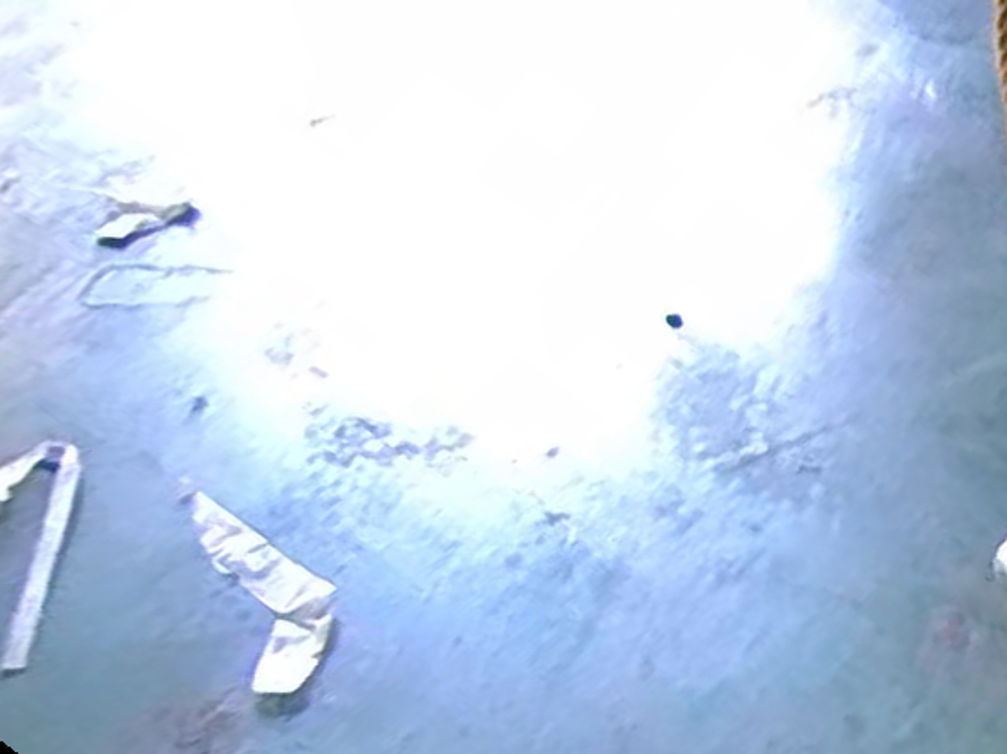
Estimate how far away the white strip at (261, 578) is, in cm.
73.1
